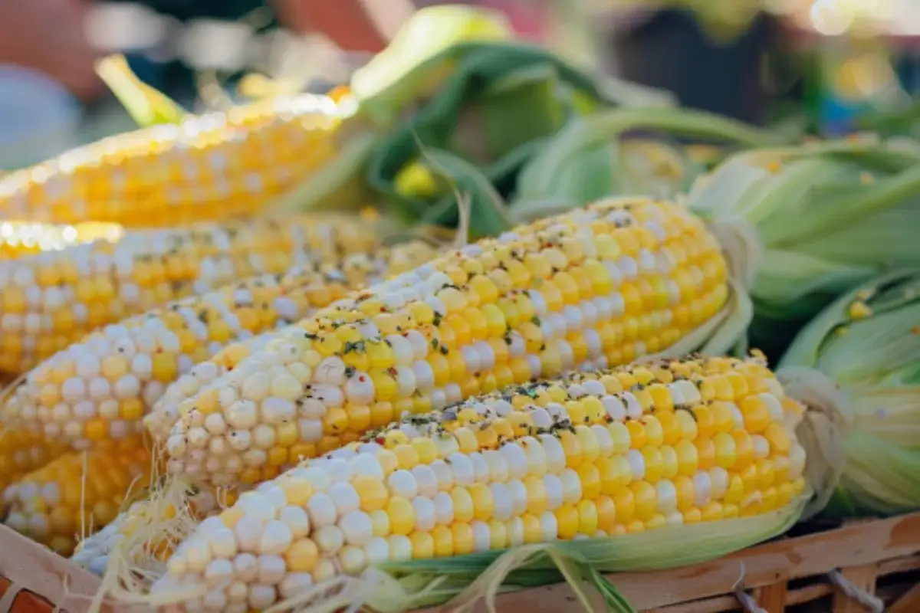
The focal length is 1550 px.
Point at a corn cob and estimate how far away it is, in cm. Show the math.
Pixel: (458, 337)
Endpoints: (169, 443), (716, 245)
Size in pixels = sqrt((716 - 169)**2 + (443 - 245)**2) = 582 px
True size ~ 16.0 cm
Distance from the camera = focal length * true size / size in pixels = 1550 * 16.0 / 582 = 42.6 cm
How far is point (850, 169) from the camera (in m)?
0.54
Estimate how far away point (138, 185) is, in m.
0.55
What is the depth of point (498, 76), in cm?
57.6
